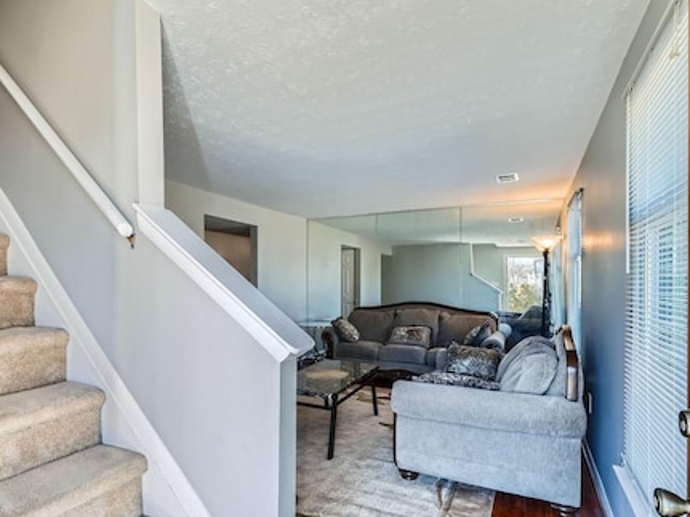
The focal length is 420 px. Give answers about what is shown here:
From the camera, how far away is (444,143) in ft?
10.7

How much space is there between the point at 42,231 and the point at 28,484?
1028 millimetres

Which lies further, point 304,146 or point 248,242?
point 248,242

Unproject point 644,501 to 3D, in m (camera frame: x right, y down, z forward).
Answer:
(1.12, 0.94, 1.71)

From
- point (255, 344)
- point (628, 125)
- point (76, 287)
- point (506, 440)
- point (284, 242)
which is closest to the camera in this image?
point (255, 344)

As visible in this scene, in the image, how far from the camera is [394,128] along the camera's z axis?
9.58ft

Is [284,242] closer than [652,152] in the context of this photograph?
No

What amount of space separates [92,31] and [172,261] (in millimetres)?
972

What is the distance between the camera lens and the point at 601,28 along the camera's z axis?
6.25 ft

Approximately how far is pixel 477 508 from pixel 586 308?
5.90ft

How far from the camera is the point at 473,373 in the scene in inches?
144

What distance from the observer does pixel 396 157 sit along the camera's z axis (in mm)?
3606

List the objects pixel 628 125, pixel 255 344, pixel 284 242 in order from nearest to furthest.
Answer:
pixel 255 344
pixel 628 125
pixel 284 242

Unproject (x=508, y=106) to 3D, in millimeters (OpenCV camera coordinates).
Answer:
(914, -866, 2638)

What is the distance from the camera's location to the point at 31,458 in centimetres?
120

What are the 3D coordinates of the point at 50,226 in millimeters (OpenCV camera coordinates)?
(-1246, -134, 1633)

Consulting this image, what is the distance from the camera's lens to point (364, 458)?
2998mm

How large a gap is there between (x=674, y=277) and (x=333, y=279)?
5.62m

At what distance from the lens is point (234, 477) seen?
4.13 ft

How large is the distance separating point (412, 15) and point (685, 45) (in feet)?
2.81

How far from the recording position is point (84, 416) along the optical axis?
4.53 feet

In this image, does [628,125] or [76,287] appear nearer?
[76,287]

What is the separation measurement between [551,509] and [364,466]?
110 centimetres
